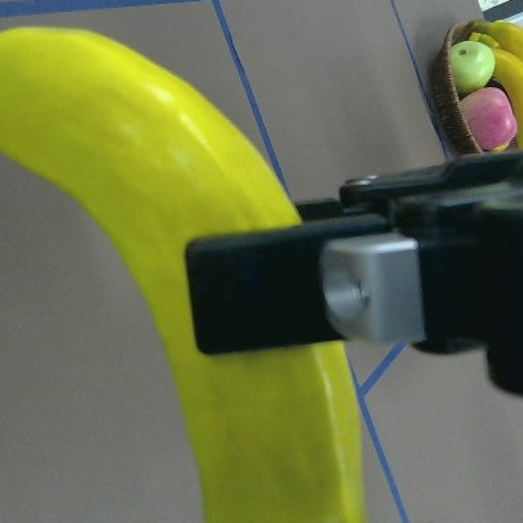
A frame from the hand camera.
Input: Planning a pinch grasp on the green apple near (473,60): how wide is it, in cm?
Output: 5.5 centimeters.
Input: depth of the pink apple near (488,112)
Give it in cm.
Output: 82.9 centimeters.
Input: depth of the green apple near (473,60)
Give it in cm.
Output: 84.9 centimeters.
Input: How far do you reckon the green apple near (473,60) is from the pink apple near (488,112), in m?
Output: 0.080 meters.
